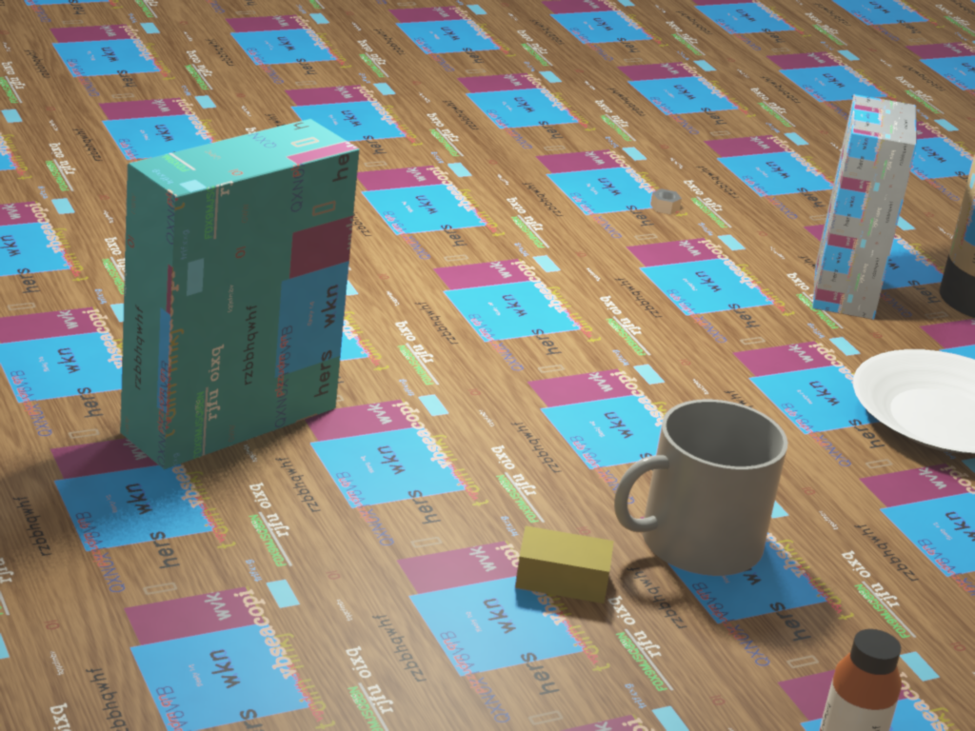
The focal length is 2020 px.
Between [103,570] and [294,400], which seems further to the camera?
[294,400]

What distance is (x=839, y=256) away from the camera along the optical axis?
1815 millimetres

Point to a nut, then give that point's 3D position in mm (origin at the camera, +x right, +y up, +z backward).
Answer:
[666,201], at (174, 160, -1972)

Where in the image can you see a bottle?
(865, 685)

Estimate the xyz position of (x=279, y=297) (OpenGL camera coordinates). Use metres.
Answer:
(-0.155, 0.051, -1.505)

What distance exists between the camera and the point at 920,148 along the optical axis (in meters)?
2.192

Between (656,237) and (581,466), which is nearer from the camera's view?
(581,466)

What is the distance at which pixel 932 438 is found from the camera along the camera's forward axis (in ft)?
5.465

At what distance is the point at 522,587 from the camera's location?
143.1 centimetres

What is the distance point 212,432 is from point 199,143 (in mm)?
548

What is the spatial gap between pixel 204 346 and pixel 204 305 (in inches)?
1.41

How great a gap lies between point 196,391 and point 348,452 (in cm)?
13.4

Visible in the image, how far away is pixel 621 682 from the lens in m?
1.355

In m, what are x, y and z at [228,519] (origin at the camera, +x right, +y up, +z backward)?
(-0.187, -0.111, -1.463)

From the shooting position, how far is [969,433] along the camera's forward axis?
1679 mm

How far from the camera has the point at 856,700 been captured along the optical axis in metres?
1.277

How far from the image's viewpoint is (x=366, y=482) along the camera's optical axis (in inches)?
59.99

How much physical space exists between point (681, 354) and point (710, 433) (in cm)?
23.8

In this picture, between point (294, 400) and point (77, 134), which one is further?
point (77, 134)
